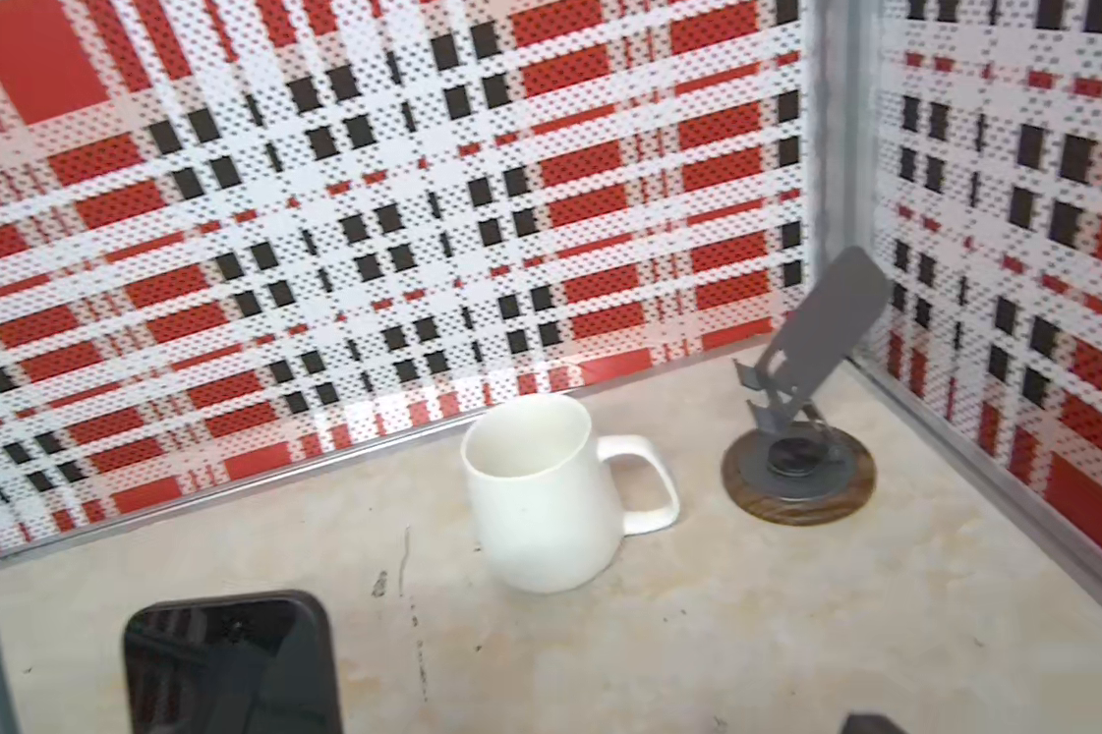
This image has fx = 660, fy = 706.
[request] Scanning the image right to left, which of the white mug or the wooden disc would the arm reach last?
[reply] The white mug
[request] To push the white mug away from the wooden disc, should I put my hand on the right or left side of the white mug, as seen from the camera?
[reply] Right
